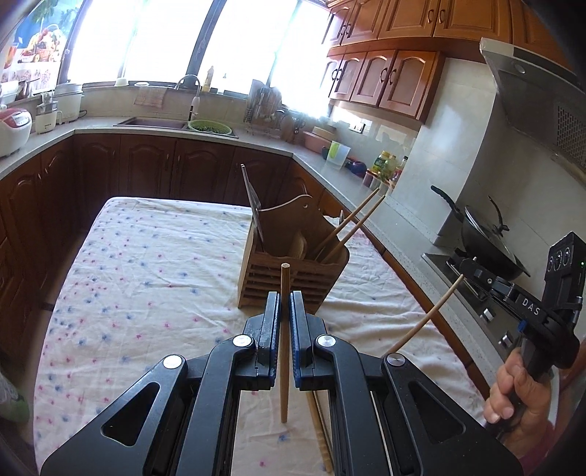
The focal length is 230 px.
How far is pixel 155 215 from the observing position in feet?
1.575

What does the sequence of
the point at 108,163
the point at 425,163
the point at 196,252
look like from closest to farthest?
the point at 196,252 < the point at 425,163 < the point at 108,163

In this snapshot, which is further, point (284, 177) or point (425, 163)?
point (284, 177)

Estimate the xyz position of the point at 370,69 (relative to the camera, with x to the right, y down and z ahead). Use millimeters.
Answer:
(557, -1078, 1046)

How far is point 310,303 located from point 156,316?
0.250 metres

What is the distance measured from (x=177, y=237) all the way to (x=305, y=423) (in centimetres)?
41.7

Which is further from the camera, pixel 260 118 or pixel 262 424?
pixel 260 118

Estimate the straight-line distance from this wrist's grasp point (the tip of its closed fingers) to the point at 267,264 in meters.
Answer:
0.181

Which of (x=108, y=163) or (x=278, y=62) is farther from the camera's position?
(x=278, y=62)

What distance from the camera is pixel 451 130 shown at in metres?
0.680

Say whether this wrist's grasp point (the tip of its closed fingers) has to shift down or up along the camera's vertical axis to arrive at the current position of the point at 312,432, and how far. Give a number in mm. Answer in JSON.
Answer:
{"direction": "down", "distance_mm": 209}

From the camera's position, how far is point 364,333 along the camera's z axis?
0.381m

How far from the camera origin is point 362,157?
1538 mm

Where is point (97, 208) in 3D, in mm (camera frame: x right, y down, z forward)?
(-1221, -210, 1125)

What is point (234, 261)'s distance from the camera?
0.447 m

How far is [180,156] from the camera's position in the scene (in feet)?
3.792

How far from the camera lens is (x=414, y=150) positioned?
0.888 metres

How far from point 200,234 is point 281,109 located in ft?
4.621

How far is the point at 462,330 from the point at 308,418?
1.425ft

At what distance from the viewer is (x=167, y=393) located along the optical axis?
0.046m

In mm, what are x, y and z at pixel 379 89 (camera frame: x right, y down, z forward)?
(554, -853, 981)

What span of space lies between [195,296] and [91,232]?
28.8 cm

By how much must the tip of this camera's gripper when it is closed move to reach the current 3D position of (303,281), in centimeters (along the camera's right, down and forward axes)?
(3.2, 2.8, 21.0)

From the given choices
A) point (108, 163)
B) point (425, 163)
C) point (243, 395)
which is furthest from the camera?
point (108, 163)

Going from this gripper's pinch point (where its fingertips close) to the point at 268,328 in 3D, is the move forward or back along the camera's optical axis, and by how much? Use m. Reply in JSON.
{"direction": "back", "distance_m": 0.047}

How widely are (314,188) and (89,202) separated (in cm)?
142.6

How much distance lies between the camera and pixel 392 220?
0.837 meters
